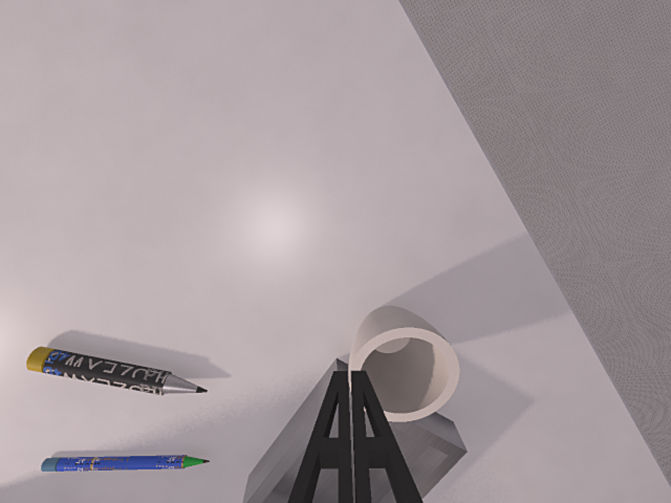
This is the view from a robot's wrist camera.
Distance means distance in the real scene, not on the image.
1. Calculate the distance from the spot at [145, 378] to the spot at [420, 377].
143 millimetres
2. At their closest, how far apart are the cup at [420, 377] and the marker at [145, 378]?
84 millimetres
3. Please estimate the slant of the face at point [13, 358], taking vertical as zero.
90°
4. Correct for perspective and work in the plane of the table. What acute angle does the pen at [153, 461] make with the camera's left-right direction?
1°
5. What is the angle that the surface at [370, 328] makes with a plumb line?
9°
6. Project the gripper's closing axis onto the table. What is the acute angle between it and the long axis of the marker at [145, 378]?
17°
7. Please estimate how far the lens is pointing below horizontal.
73°
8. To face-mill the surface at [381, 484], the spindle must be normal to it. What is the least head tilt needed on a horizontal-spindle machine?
90°
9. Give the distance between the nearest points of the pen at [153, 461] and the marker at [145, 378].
49 millimetres
